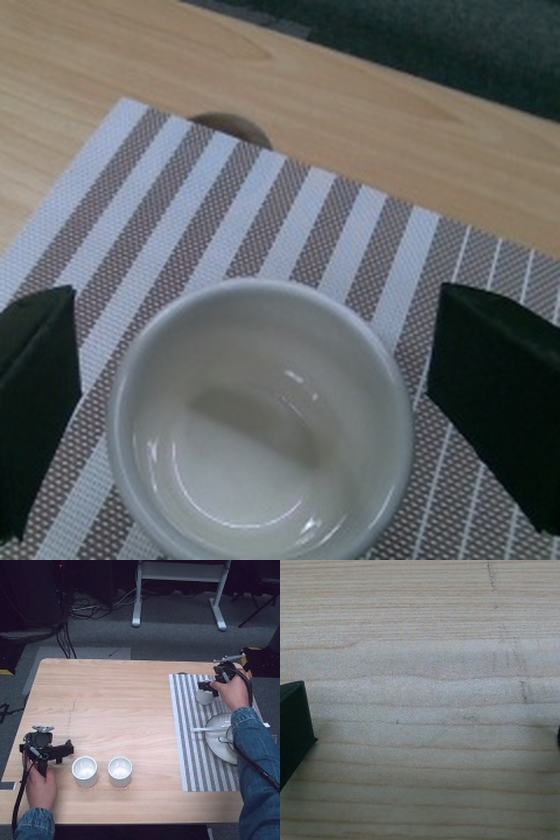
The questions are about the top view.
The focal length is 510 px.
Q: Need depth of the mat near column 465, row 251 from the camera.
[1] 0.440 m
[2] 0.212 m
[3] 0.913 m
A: [2] 0.212 m
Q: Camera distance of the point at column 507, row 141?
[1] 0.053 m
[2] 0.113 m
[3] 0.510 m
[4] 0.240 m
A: [4] 0.240 m
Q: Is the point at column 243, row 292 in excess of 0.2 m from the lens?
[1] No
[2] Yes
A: [1] No
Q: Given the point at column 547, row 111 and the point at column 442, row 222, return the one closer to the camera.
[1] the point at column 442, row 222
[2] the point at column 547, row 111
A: [1] the point at column 442, row 222
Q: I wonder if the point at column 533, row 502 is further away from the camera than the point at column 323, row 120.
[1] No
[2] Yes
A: [1] No
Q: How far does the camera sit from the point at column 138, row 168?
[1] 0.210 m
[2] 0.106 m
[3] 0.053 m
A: [1] 0.210 m
